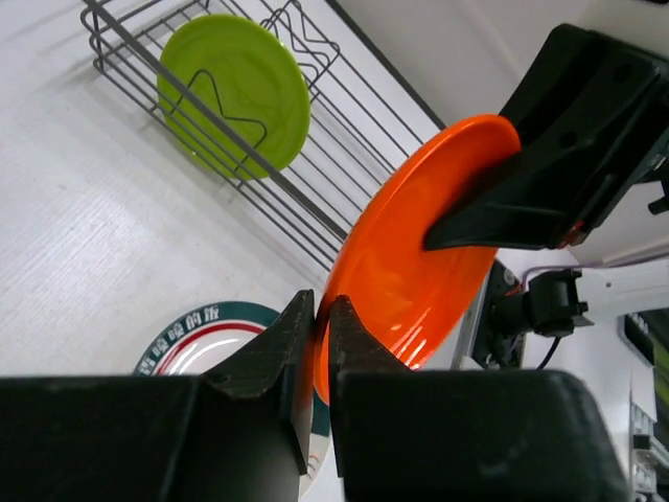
Ranking pixel (193, 418) and pixel (289, 108) by depth, the farther comes out as pixel (289, 108).
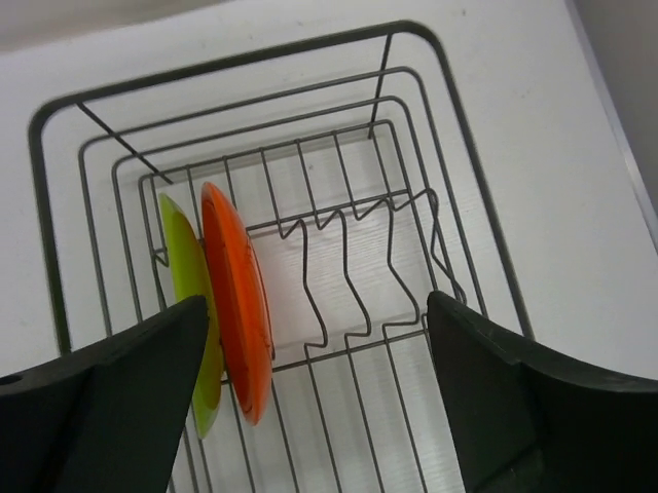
Ranking pixel (222, 336) and pixel (446, 452) by depth, the farther comes out as pixel (446, 452).
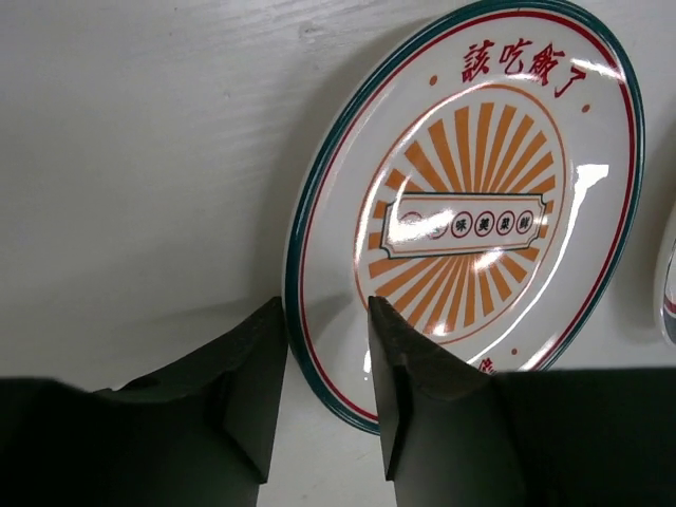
Ranking pixel (346, 241) and pixel (567, 267) by depth, the farther comes out as pixel (567, 267).
